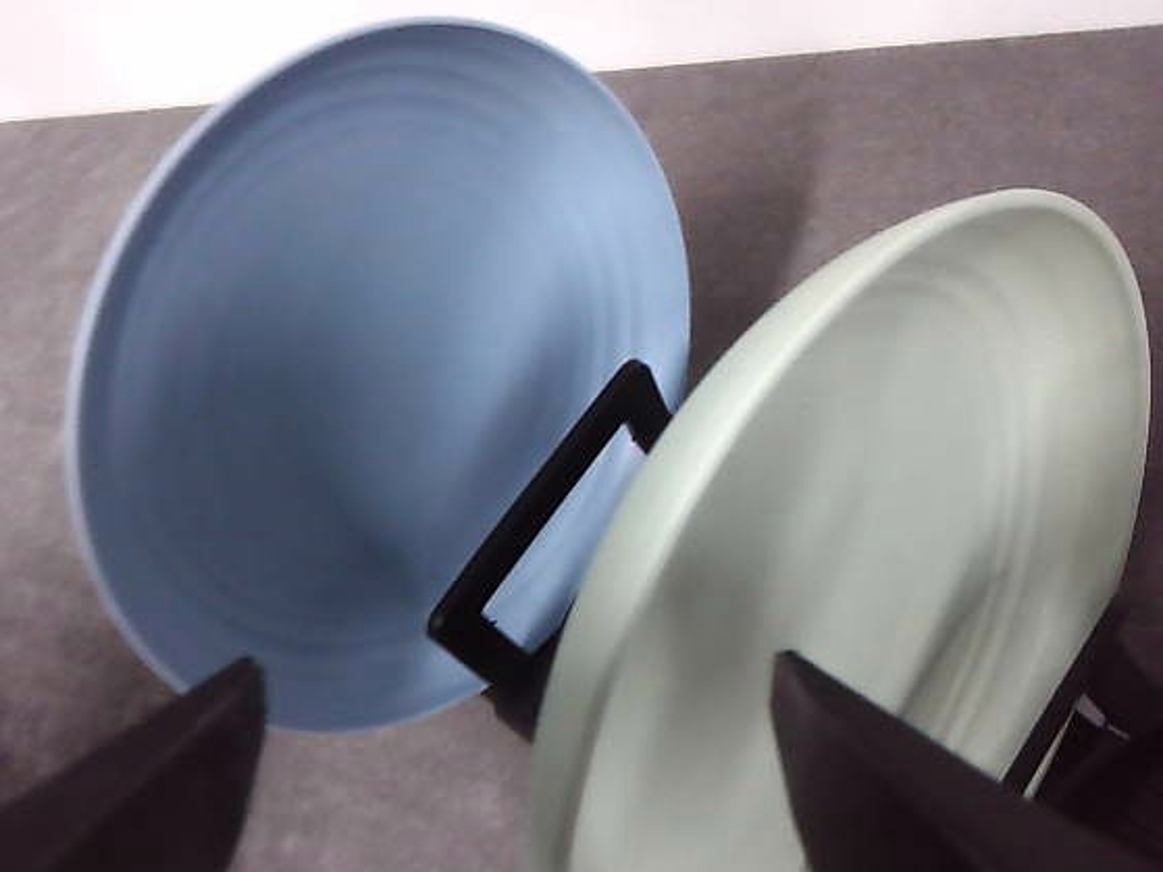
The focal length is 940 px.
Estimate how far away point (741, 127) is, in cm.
43.0
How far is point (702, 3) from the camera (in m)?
0.434
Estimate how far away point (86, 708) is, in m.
0.390
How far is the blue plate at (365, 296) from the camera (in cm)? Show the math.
Actual span ~ 19.4 cm
Edge pixels: (153, 667), (571, 61)
Span in pixels = sqrt((571 - 153)**2 + (667 - 61)**2) = 736 px
Depth = focal length * actual span / span in pixels = 940 * 19.4 / 736 = 24.8 cm
